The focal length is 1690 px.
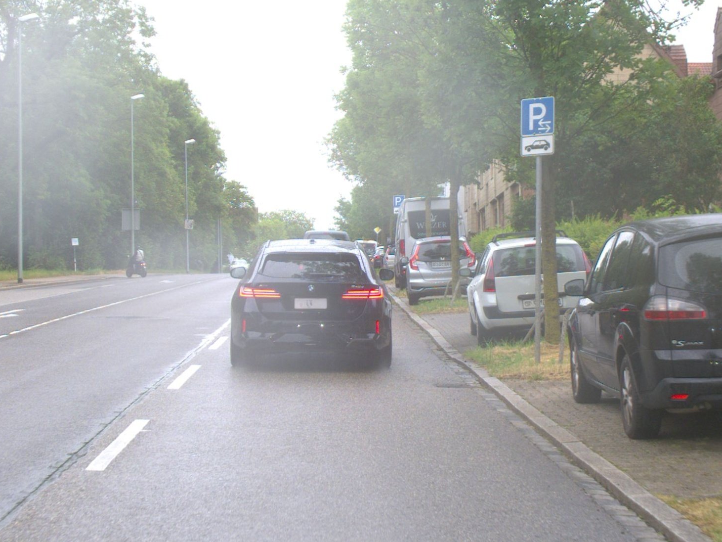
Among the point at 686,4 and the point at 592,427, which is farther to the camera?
the point at 686,4

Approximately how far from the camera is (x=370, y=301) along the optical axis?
18740 millimetres

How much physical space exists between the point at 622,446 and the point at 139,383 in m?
6.60

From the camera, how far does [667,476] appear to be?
10.9 meters

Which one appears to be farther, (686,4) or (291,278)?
(686,4)

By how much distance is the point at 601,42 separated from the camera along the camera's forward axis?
1939cm

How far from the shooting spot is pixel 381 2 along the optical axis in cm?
3597

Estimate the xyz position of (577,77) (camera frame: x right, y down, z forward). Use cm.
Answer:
(248, -219, 1944)

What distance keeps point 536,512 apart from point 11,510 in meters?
2.98

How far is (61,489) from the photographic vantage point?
10.3m

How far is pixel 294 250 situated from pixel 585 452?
7.00 meters

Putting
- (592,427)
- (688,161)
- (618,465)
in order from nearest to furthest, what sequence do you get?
(618,465) → (592,427) → (688,161)

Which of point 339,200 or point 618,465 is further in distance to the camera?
point 339,200

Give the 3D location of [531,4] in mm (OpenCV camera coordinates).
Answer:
(1957, -3041, 19476)

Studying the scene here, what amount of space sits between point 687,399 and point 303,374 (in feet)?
24.6

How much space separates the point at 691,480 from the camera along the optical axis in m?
10.9

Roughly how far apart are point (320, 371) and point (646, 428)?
683 cm

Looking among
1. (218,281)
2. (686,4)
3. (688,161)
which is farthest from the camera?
(688,161)

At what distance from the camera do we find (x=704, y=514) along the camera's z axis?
948cm

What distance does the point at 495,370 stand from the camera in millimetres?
19498

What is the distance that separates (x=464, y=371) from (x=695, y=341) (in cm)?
810

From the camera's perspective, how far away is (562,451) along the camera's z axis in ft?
41.3

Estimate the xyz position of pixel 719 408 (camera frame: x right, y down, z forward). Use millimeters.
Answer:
(2498, 951, 11886)
